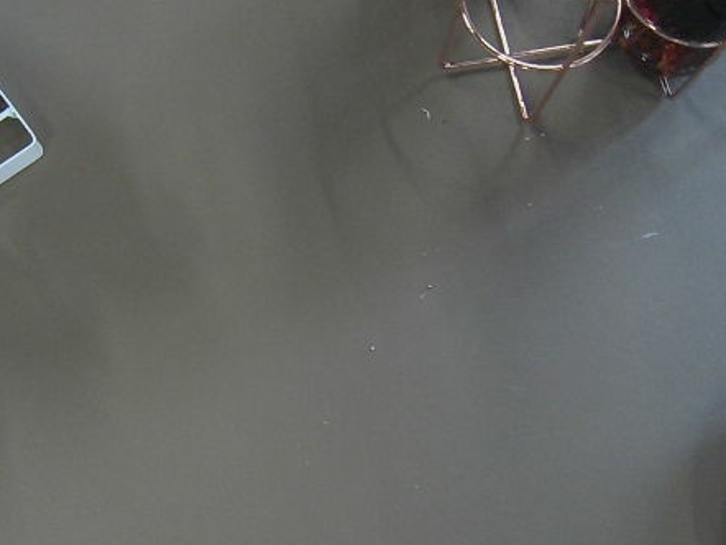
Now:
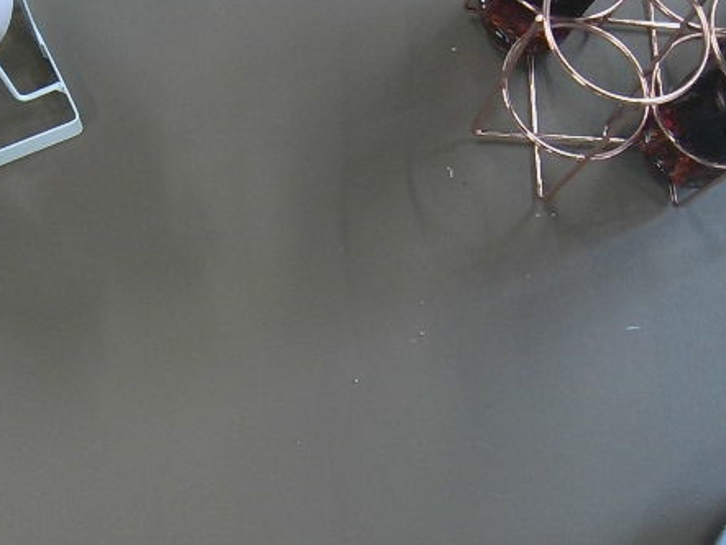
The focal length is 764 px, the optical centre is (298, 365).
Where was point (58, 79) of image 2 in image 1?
[7, 105]
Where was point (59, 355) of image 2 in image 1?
[67, 383]
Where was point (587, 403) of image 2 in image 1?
[616, 322]
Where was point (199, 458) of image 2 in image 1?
[228, 459]
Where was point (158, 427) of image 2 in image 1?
[180, 436]
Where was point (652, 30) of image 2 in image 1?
out of view
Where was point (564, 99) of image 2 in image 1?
[531, 12]
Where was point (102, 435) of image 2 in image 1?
[126, 456]
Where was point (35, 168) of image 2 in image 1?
[4, 200]
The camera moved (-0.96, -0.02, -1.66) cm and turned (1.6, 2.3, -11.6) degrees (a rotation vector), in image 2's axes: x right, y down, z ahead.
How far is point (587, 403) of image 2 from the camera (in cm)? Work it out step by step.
Match in image 1: (616, 322)
Lens distortion: small
With the camera's turn undone = (616, 322) rotated by (-1.6, -2.3, 11.6) degrees = (581, 404)
Parallax in x = 581 - 587 = -6 px, too small to triangulate
Estimated depth ≈ 44.9 cm
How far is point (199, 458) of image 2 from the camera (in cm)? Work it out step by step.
Match in image 1: (228, 459)
Lens distortion: small
With the camera's turn undone = (228, 459) rotated by (-1.6, -2.3, 11.6) degrees = (177, 462)
Parallax in x = 177 - 199 = -22 px
Pixels from centre = 177 - 298 = -121 px
Depth = (focal length × move right - pixels from centre × move ahead) / parallax = (764 × (-0.96) - (-121) × (-1.66)) / (-22) = (-733.44 - 200.86) / (-22) = -934.3 / (-22) = 42.5 cm
